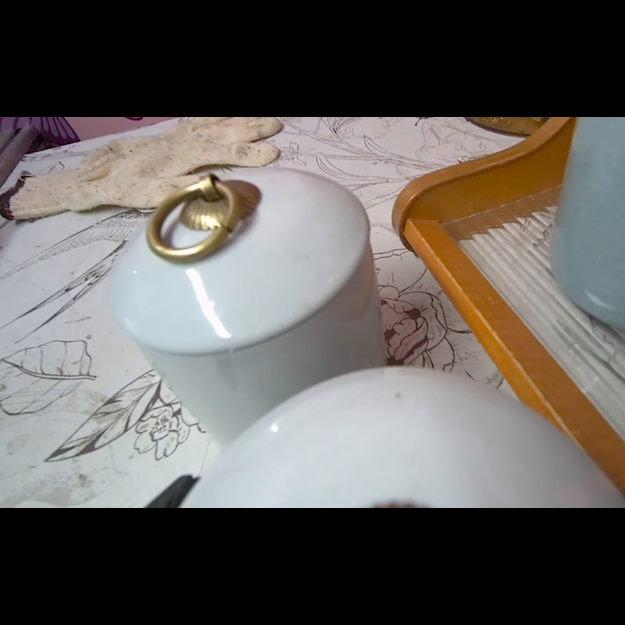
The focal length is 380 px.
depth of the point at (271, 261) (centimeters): 9.7
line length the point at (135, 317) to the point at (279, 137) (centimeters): 29.5
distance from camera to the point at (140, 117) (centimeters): 51.1
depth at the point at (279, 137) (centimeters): 35.6
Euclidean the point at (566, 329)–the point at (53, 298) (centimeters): 28.4
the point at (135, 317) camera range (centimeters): 10.4
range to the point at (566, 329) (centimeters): 15.3
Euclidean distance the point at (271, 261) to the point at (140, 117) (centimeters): 50.9
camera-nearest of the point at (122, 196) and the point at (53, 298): point at (53, 298)
